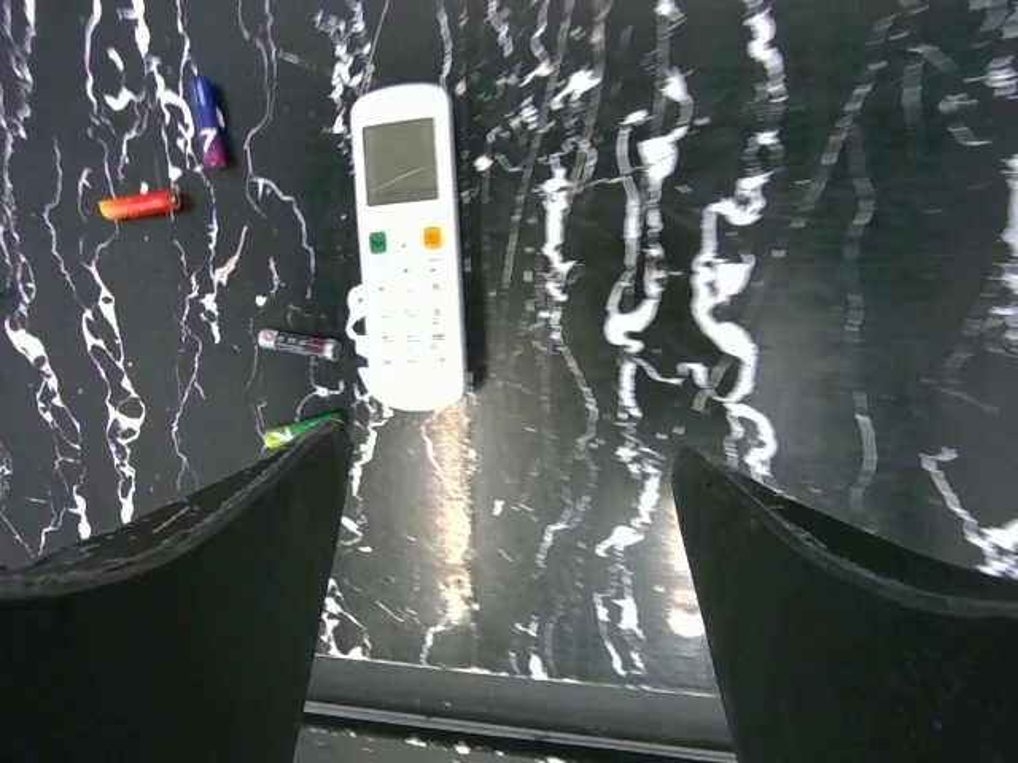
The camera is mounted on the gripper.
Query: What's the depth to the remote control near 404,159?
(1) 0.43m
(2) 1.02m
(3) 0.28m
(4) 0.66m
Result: 3
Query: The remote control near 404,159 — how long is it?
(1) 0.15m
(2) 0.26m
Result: 1
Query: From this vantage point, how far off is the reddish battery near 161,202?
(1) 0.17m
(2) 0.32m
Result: 2
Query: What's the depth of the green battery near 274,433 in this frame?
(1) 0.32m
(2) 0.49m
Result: 1
